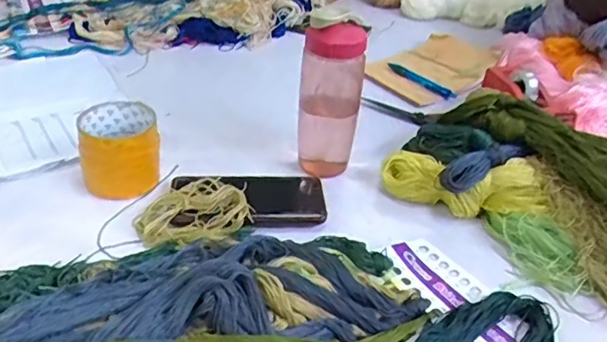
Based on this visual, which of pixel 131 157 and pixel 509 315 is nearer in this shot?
pixel 509 315

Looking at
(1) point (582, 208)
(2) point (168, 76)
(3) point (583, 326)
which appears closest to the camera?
(3) point (583, 326)

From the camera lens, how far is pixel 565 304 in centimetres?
53.9

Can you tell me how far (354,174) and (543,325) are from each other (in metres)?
0.275

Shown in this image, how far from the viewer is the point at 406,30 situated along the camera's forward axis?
110.9 centimetres

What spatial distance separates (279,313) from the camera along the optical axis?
1.463 feet

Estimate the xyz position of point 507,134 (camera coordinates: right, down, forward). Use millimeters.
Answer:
(237, -42, 658)

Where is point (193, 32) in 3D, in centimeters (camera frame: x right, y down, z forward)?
(-19.0, -24.0, 98.1)

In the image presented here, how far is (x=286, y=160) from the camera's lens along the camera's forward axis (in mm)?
701

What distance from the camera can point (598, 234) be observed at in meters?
0.557

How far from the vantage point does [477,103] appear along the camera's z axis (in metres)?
0.683

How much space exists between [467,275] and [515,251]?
6.5 cm

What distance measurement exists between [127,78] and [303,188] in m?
0.347

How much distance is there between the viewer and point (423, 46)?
3.242 ft

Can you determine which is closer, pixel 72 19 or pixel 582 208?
pixel 582 208

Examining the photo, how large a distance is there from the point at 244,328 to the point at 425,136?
1.208ft

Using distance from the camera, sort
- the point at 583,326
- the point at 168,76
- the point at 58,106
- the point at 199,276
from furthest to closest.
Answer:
the point at 168,76, the point at 58,106, the point at 583,326, the point at 199,276

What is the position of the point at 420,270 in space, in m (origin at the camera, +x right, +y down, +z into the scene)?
(0.114, 0.097, 0.554)

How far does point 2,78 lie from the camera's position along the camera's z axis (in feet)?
2.607

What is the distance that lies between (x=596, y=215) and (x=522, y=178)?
80 mm

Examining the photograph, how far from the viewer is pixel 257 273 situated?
45.2 cm

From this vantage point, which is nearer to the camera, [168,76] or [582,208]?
[582,208]

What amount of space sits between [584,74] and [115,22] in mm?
759
